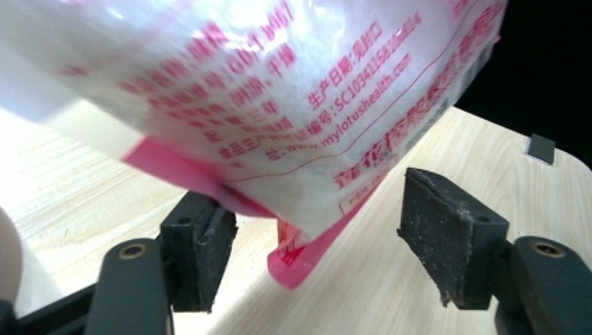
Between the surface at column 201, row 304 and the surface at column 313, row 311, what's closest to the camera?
The surface at column 201, row 304.
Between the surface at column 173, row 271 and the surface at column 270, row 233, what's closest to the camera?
The surface at column 173, row 271.
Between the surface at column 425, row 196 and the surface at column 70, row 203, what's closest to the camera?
The surface at column 425, row 196.
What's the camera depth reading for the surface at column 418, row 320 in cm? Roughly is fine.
~15 cm.
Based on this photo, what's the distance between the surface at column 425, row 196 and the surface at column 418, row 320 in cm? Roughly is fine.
~9 cm.
